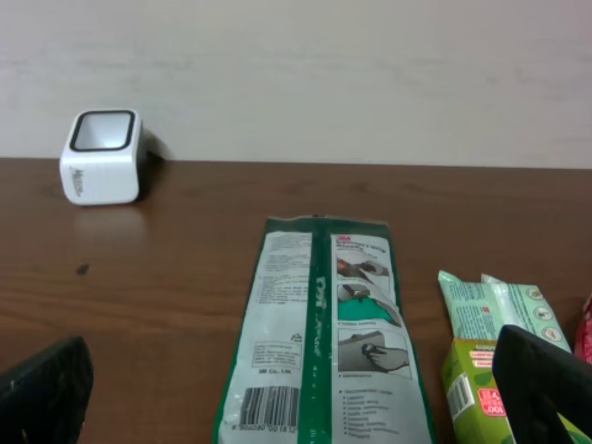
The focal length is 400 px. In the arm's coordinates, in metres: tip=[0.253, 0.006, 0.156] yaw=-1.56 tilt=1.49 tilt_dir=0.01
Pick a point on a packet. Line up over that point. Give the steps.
Packet: at (324, 327)
Where the gripper would land: below the image
Gap right in the image ≈ 0.029 m
Gap up in the image ≈ 0.162 m
Image right, in the arm's axes = (cos(yaw), sin(yaw)) = (cos(-1.56), sin(-1.56)) = (0.011, -1.000)
Image up, in the arm's axes = (-sin(yaw), cos(yaw)) = (1.000, 0.011)
Move = gap right × image right + gap up × image up = 0.029 × (0.011, -1.000) + 0.162 × (1.000, 0.011) = (0.162, -0.027) m
Target = tip + move = (0.253, 0.006) + (0.162, -0.027) = (0.415, -0.021) m
Distance to move = √(0.162² + (-0.027)²) = 0.164 m
Lined up to begin with (within 0.02 m)? 0.164 ≥ 0.02, so no
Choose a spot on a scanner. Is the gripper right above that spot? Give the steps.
Scanner: at (105, 157)
Where the gripper would land: below the image
Gap right in the image ≈ -0.216 m
Gap up in the image ≈ 0.382 m
Image right, in the arm's axes = (cos(yaw), sin(yaw)) = (cos(-1.56), sin(-1.56)) = (0.011, -1.000)
Image up, in the arm's axes = (-sin(yaw), cos(yaw)) = (1.000, 0.011)
Move = gap right × image right + gap up × image up = -0.216 × (0.011, -1.000) + 0.382 × (1.000, 0.011) = (0.380, 0.220) m
Target = tip + move = (0.253, 0.006) + (0.380, 0.220) = (0.633, 0.226) m
Distance to move = √(0.380² + 0.220²) = 0.439 m
Lined up (within 0.02 m)? 0.439 ≥ 0.02, so no
